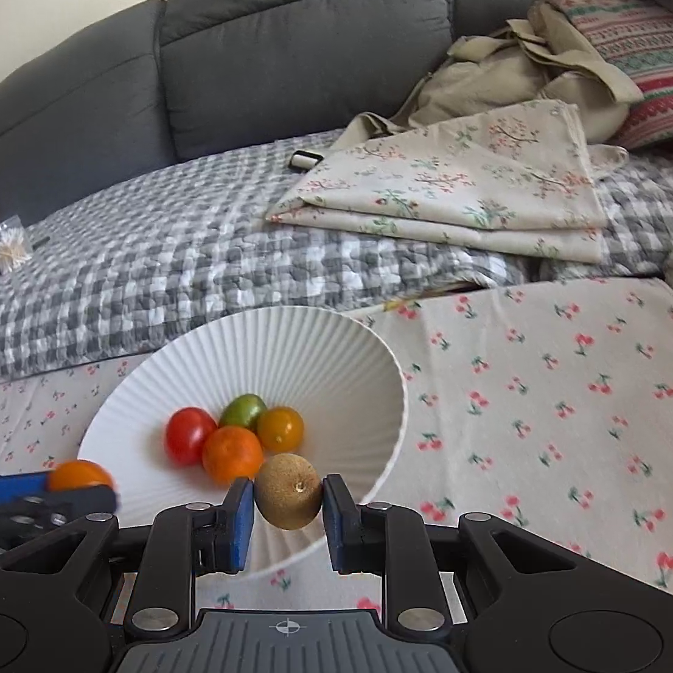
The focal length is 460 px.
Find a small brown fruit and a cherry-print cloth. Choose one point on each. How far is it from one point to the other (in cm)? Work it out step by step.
Small brown fruit: at (286, 482), depth ≈ 13.4 cm
Cherry-print cloth: at (584, 414), depth ≈ 22.9 cm
Gap across the image ≈ 17.6 cm
Depth gap = 22.9 - 13.4 = 9.5 cm
Total distance = √(gap across the image² + depth gap²) = √(17.6² + 9.5²) = 20.0 cm
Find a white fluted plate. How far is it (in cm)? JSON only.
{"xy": [317, 361], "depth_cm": 30.5}
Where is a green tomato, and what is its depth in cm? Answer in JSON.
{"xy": [246, 408], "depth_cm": 28.9}
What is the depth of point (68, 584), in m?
0.062
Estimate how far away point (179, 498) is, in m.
0.271
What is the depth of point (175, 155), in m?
0.847
